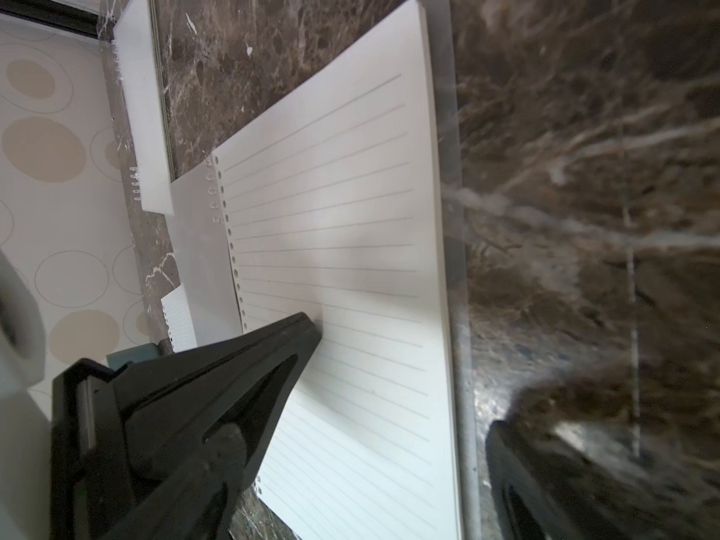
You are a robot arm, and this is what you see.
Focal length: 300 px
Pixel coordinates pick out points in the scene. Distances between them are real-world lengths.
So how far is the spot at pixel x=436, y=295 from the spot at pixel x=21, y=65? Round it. 0.82 meters.
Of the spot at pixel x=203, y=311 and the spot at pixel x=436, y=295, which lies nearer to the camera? The spot at pixel x=436, y=295.
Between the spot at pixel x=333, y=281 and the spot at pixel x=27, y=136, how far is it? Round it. 0.73 meters.
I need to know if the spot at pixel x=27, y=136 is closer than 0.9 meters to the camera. Yep.
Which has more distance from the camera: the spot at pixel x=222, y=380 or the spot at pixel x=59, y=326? The spot at pixel x=59, y=326.
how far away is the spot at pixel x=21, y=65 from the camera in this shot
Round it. 0.53 meters.
